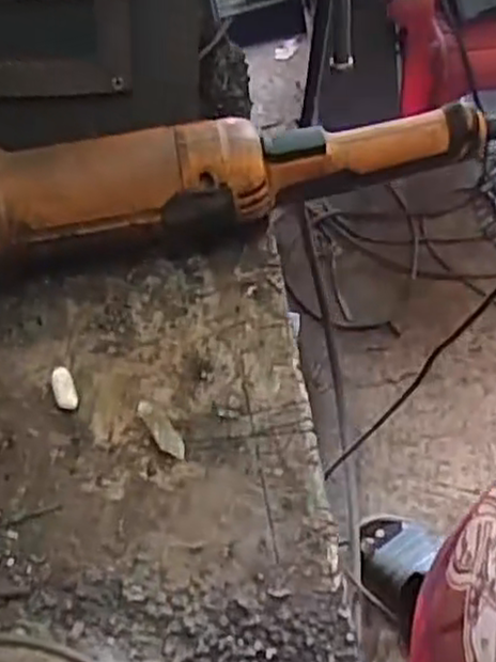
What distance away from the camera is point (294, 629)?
388mm

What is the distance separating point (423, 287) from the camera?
4.647ft

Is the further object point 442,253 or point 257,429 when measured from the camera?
point 442,253

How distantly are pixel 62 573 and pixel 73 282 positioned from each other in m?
0.165

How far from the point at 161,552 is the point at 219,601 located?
0.125 ft

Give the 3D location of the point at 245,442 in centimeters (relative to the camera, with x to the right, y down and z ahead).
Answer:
(-0.2, 5.9, 42.8)

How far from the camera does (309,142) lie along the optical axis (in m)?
0.434

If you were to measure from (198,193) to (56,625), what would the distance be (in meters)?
0.232

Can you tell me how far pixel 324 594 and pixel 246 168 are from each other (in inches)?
8.75

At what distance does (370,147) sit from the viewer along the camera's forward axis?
1.472 feet

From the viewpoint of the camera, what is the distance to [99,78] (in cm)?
46.2

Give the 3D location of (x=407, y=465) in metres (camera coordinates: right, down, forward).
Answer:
(0.261, 0.216, 1.309)

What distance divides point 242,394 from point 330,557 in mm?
96

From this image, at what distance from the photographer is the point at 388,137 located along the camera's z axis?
447 mm

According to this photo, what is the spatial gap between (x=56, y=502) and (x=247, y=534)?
103mm

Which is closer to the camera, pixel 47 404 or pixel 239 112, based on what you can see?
pixel 47 404

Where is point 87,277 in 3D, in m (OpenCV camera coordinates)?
(-0.098, -0.033, 0.471)

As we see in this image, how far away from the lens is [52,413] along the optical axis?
44.2 centimetres

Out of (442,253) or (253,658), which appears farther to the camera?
(442,253)

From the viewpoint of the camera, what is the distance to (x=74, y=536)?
1.366 feet

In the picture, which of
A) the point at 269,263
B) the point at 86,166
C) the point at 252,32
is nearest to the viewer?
the point at 86,166

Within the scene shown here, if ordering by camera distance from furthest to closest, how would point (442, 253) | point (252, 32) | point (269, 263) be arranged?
point (252, 32) → point (442, 253) → point (269, 263)

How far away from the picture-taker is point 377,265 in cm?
141.6
